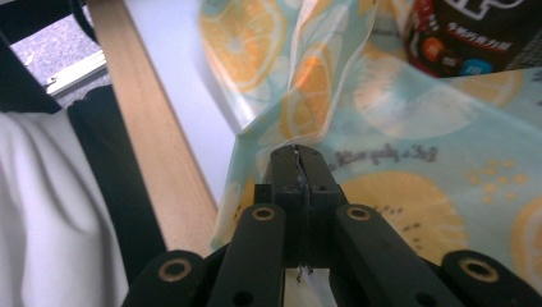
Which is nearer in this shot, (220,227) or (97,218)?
(220,227)

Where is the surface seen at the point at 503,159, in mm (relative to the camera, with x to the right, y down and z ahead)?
(86, 2, 102)

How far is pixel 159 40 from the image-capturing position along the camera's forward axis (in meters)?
0.166

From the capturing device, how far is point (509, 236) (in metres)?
0.082

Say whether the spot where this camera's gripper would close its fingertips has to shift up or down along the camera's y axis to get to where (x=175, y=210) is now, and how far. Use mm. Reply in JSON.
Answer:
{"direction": "down", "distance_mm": 22}

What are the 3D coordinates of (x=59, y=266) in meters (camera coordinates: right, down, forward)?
(-0.131, 0.070, 0.170)

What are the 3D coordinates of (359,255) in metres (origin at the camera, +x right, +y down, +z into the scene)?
(0.018, 0.021, 0.056)

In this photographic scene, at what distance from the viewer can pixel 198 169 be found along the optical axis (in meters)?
0.140

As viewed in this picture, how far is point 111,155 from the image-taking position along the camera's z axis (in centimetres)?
24.5

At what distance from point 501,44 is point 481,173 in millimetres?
44

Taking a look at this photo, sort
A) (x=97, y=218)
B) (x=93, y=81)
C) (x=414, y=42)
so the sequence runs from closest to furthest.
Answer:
(x=414, y=42), (x=97, y=218), (x=93, y=81)

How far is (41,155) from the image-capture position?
0.217 meters

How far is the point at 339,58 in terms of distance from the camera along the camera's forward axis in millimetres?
125

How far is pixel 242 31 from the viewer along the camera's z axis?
0.503 ft

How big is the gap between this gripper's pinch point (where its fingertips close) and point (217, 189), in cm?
4.0

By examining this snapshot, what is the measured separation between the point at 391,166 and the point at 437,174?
0.014 meters

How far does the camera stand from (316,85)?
0.404ft

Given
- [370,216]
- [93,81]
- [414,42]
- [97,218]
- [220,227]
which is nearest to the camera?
[370,216]

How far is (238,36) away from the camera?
15.3 cm

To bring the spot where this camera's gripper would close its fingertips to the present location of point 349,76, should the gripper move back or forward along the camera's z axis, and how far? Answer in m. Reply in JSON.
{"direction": "forward", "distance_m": 0.020}

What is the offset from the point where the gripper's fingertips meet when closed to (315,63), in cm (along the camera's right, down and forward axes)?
(1.1, -4.6, 0.8)

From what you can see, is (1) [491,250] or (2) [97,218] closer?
(1) [491,250]

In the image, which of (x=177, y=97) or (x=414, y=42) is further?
(x=177, y=97)

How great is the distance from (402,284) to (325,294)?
0.137 ft

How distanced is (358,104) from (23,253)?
213 millimetres

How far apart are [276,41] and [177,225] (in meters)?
0.106

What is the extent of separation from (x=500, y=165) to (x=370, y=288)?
3.39 inches
